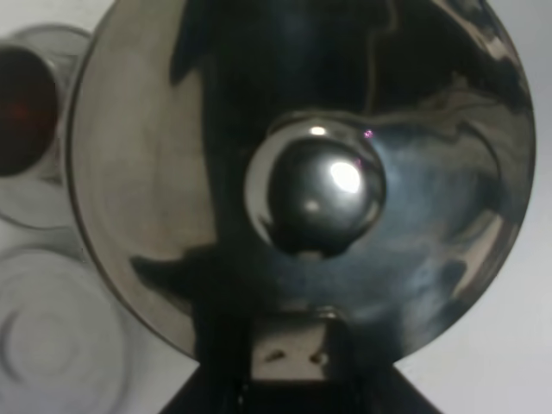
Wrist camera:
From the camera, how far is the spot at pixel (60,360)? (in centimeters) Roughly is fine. Looks like 25 cm.
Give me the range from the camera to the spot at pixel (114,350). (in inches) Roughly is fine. Roughly 10 in.
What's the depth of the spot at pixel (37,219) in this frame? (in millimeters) Approximately 250 mm.
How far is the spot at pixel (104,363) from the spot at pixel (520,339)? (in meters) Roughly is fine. roughly 0.18 m
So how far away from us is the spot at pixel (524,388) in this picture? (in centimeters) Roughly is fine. 20 cm.
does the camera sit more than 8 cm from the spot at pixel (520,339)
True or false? true
